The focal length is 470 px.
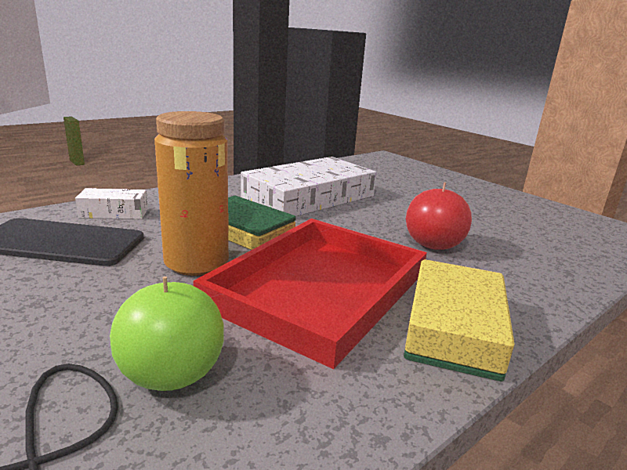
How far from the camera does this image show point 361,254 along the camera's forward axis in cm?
51.2

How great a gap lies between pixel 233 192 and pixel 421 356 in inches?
16.19

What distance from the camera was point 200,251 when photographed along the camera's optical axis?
43.9 centimetres

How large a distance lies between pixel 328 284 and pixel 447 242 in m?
0.15

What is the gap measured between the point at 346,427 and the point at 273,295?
0.16 metres

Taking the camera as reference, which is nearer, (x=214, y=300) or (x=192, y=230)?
(x=214, y=300)

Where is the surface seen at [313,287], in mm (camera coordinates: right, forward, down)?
(0, 442, 49)

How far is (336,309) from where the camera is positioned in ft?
1.35

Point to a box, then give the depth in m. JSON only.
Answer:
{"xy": [308, 185], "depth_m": 0.609}

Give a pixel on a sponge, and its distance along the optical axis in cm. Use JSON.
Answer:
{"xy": [461, 320], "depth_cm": 34.9}

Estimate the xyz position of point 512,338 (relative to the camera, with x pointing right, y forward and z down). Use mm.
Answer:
(140, 333, 73)

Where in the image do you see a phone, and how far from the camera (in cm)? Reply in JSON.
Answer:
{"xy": [67, 241], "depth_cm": 48.4}

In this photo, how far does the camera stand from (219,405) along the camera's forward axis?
30.3 centimetres

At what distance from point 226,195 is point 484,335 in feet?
0.84

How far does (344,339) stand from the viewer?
13.56 inches

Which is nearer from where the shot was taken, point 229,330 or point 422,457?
point 422,457

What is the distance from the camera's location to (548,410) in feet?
4.39

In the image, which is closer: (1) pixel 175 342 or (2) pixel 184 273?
(1) pixel 175 342

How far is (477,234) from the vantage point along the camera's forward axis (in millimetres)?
593

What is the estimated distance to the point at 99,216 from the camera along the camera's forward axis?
56.3cm
